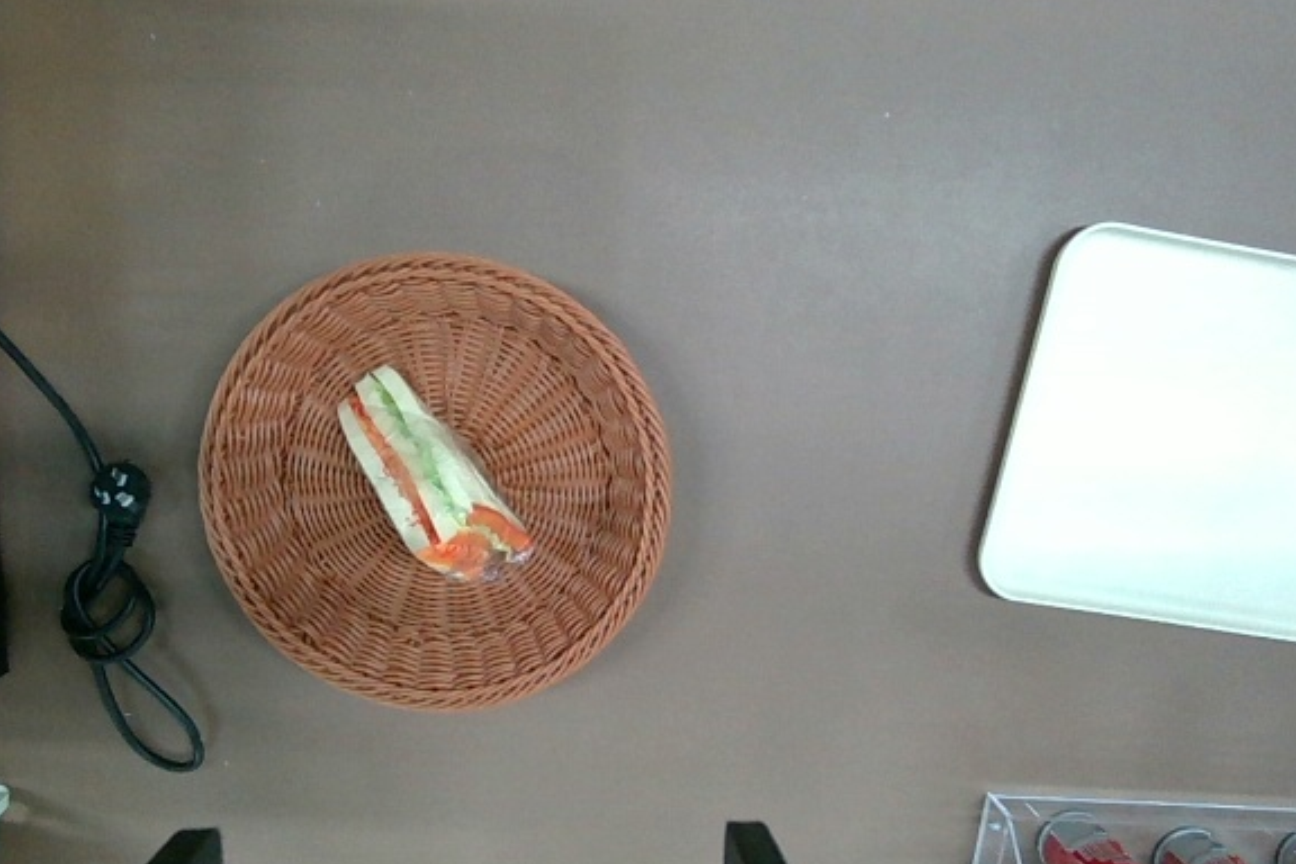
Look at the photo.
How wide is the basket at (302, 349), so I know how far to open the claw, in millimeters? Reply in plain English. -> The estimated width of the basket at (302, 349) is 291 mm.
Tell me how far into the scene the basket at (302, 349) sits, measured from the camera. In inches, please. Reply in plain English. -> Relative to the camera, the basket at (302, 349) sits at a depth of 21.7 in.
